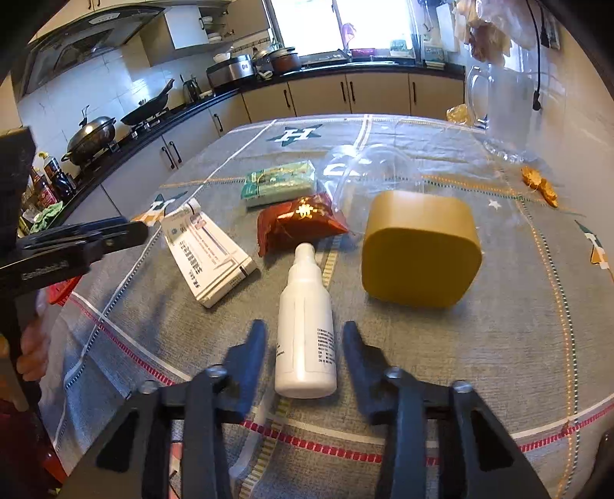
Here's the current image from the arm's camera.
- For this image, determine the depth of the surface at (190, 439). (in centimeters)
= 4.5
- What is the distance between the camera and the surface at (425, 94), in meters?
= 0.936
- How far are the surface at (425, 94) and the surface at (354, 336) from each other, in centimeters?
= 146.3
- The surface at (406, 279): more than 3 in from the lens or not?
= Yes
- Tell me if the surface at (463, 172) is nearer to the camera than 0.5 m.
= Yes
